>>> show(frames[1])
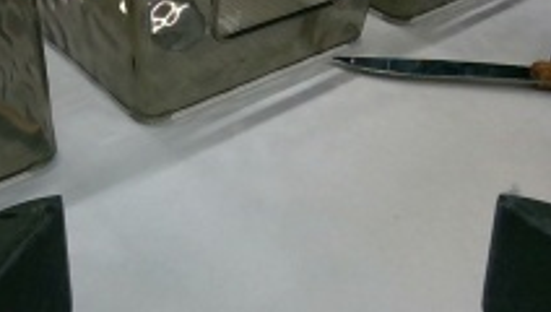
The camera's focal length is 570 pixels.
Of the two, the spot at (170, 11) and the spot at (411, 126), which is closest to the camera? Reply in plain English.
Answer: It's the spot at (170, 11).
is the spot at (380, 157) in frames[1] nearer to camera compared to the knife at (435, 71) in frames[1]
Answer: Yes
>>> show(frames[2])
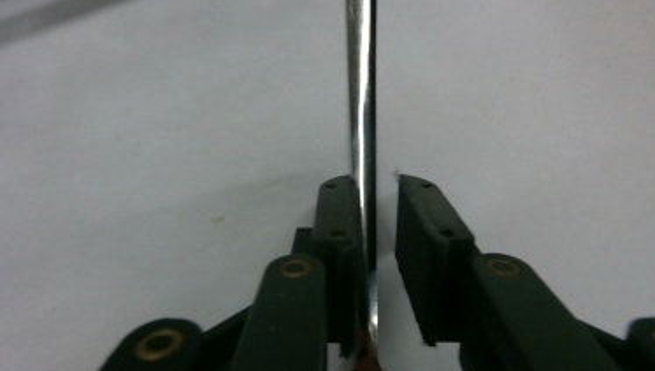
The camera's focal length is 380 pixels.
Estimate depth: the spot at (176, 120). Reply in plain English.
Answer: Approximately 0.111 metres.
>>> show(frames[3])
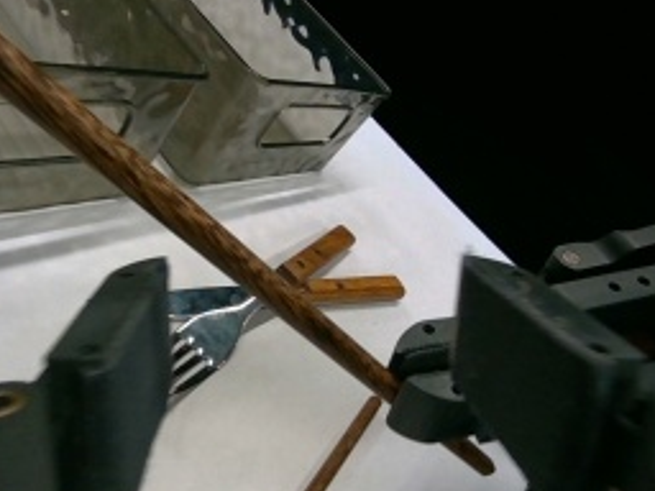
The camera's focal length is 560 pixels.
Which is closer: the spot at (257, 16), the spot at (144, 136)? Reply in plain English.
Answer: Pretty sure it's the spot at (144, 136).
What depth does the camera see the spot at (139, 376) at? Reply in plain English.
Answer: Roughly 0.076 metres.
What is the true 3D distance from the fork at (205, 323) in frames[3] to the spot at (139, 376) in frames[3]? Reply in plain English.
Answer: ~0.169 metres
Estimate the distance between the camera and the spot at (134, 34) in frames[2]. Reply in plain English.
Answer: Close to 0.112 metres.
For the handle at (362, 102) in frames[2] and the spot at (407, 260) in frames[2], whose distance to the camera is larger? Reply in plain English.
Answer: That's the handle at (362, 102) in frames[2].
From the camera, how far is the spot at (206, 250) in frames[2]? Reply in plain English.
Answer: The spot at (206, 250) in frames[2] sits about 0.107 metres away.
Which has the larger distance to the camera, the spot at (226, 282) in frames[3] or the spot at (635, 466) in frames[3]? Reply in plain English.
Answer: The spot at (226, 282) in frames[3].
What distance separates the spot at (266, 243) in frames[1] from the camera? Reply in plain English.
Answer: About 0.201 metres.
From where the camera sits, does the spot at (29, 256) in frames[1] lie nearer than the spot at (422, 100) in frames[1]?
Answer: Yes
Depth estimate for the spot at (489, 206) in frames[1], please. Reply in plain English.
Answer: Maybe 0.234 metres.
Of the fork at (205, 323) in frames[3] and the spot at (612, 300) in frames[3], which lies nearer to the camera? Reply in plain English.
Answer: The spot at (612, 300) in frames[3] is closer.
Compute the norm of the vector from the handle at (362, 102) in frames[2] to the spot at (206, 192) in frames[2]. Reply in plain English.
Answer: Looks like 0.053 metres.
